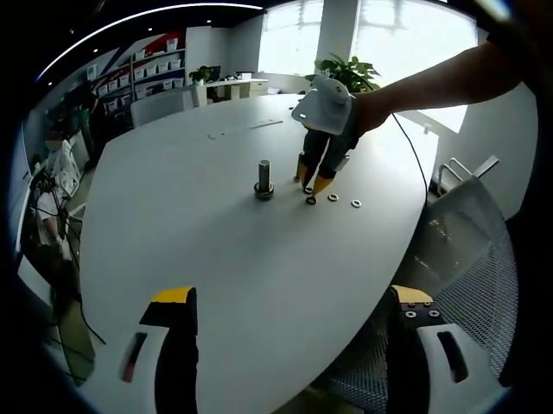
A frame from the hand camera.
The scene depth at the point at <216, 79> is 107.1 inches.
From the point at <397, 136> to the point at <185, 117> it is 42.7 inches.
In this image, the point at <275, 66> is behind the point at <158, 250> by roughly 108.7 inches.
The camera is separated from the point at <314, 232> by 10.7 inches.
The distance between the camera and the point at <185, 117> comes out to 28.4 inches.
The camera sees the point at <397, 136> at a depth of 30.4 inches.
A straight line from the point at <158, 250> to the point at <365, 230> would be 12.8 inches long.
